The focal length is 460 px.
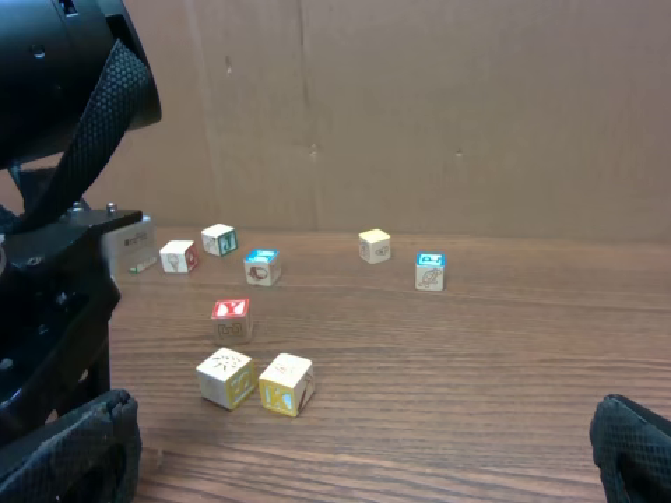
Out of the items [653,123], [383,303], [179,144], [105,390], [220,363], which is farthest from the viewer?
[179,144]

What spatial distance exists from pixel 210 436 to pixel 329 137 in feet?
1.298

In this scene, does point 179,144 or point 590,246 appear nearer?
point 590,246

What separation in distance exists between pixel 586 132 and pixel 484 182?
135mm

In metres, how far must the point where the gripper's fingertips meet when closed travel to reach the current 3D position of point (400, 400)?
0.265

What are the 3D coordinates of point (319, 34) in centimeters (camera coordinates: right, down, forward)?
(-1.8, -25.9, 54.1)

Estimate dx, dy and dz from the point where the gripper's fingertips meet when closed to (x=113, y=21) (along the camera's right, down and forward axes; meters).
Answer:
(-0.076, -0.105, 0.051)

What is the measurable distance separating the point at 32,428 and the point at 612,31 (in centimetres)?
59.6

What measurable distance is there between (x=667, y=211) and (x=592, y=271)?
6.12 inches

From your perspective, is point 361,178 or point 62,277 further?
point 361,178

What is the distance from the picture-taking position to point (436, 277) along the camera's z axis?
480 millimetres

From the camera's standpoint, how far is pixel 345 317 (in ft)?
1.477

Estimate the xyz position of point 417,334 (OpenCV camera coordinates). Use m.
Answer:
(0.077, 0.077, 0.417)

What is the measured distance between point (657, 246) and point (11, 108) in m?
0.652

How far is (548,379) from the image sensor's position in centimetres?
35.0

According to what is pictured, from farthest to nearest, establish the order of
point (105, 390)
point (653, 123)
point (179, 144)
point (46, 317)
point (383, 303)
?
point (179, 144), point (653, 123), point (383, 303), point (105, 390), point (46, 317)

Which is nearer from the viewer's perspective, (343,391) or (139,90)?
(139,90)

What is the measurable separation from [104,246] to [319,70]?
1.347 feet

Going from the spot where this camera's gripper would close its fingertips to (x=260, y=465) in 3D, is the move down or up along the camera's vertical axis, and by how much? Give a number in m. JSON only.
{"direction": "down", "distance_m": 0.106}

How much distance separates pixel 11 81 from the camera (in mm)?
135

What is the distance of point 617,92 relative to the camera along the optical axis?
497 millimetres

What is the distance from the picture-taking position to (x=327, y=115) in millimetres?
584

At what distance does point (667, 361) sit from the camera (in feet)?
1.168

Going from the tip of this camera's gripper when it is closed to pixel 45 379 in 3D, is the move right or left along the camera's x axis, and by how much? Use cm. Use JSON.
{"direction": "left", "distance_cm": 10.9}

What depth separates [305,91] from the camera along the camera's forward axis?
0.576m

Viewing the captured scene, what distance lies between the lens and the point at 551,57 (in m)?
0.497

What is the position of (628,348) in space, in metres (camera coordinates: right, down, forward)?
(0.257, 0.086, 0.375)
